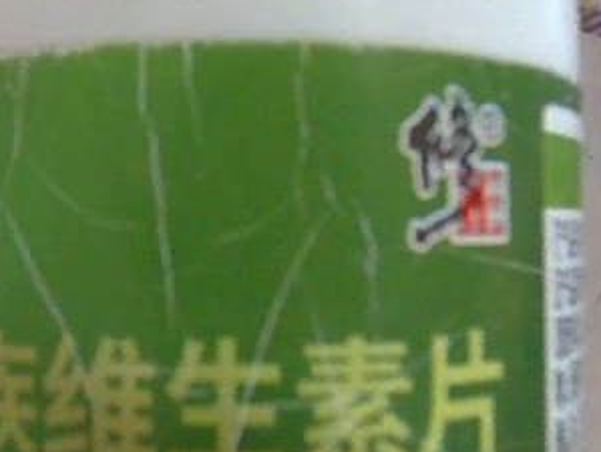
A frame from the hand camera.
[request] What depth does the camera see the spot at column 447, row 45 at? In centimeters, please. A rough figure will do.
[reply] 5 cm or so.
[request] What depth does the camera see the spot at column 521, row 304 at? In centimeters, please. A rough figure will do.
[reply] 6 cm or so.
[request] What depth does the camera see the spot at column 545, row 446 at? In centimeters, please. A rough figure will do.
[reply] 6 cm or so.
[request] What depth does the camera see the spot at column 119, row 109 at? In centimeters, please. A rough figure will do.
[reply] 5 cm or so.
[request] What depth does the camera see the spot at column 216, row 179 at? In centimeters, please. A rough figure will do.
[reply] 5 cm or so.
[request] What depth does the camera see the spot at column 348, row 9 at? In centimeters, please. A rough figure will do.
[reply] 5 cm or so.
